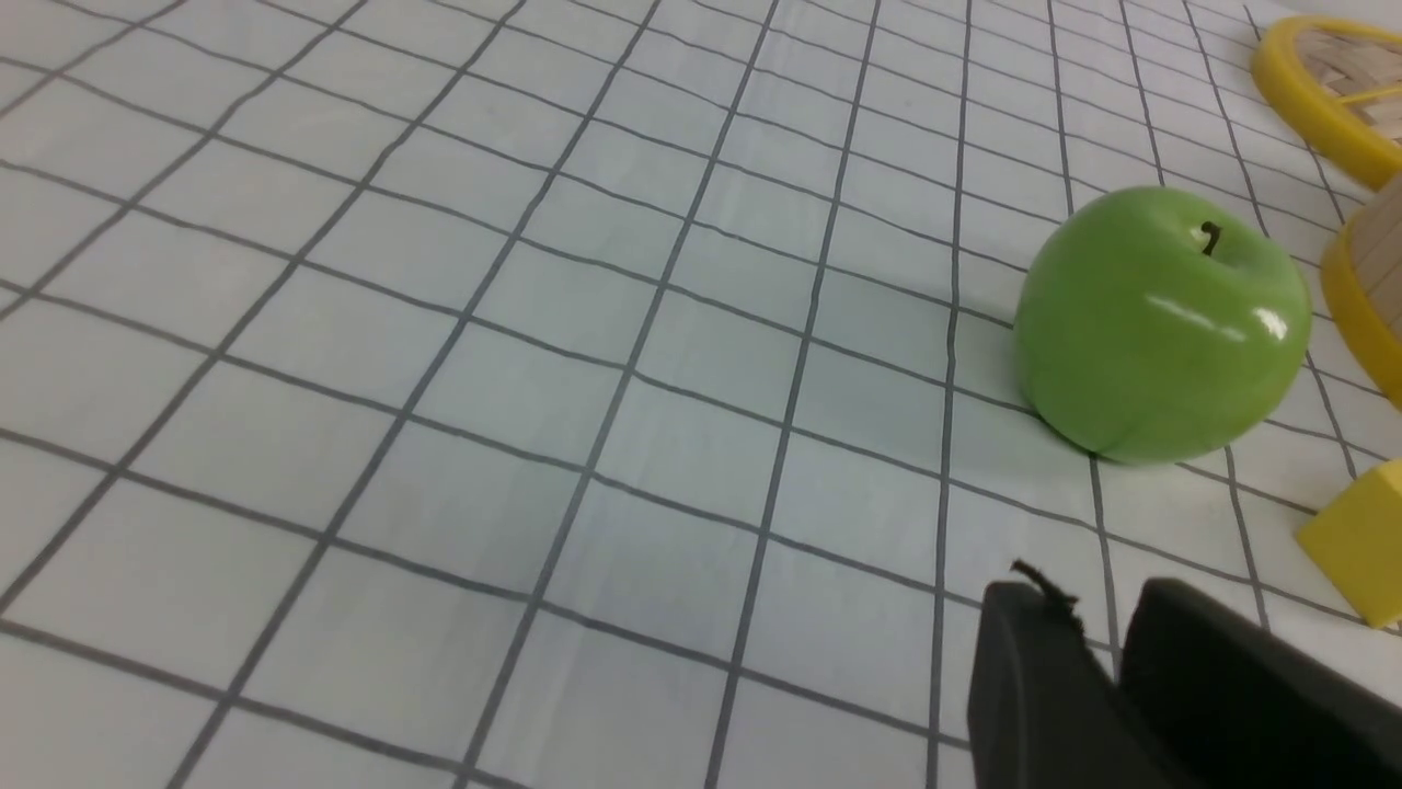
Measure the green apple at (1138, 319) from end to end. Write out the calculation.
Physical size ≈ 7.4 cm
Opposite edges: (1038, 256), (1274, 405)
Size in the image = √((1274 − 1038)² + (405 − 256)²) = 279 px
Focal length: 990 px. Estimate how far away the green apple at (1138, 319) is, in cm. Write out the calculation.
Depth = focal length × physical size / size in the image = 990 × 7.4 / 279 = 26.3 cm
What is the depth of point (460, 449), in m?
0.243
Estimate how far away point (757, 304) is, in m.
0.310
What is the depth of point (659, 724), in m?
0.210
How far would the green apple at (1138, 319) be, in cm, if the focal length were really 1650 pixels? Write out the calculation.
Depth = focal length × physical size / size in the image = 1650 × 7.4 / 279 = 43.8 cm
